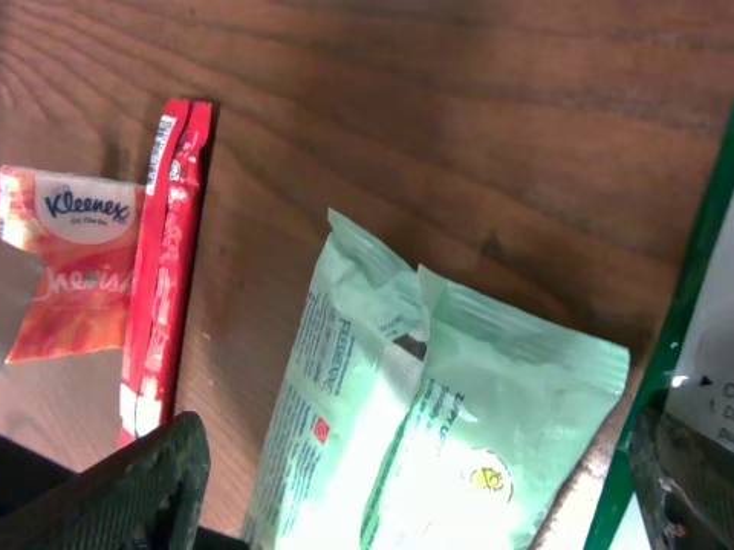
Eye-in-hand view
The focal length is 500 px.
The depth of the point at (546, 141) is 4.2in.
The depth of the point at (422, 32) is 5.1in.
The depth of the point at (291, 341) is 6.5in.
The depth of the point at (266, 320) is 6.9in.
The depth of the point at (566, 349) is 3.7in.
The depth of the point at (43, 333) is 8.0in.
